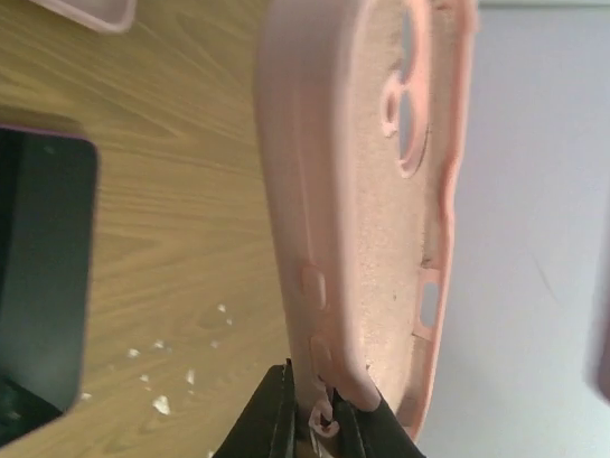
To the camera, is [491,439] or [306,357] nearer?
[306,357]

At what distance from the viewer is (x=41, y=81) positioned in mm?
199

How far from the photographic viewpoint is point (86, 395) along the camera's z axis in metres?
0.254

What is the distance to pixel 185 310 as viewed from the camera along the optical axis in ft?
1.086

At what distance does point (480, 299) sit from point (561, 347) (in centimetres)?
13.4

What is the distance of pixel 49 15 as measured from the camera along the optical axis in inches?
7.78

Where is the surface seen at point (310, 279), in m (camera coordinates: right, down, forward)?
(0.001, 0.007, 0.065)

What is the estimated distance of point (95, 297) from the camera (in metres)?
0.248

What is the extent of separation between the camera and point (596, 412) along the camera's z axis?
633 mm

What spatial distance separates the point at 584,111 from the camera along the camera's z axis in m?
0.631

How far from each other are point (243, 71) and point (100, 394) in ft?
0.828

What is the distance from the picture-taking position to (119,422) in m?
0.283

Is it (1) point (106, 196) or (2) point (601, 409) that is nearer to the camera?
(1) point (106, 196)

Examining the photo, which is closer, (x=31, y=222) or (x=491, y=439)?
(x=31, y=222)

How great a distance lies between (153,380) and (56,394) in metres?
0.090

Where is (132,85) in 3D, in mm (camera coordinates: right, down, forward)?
(-97, -80, 248)

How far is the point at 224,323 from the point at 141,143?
0.188 m
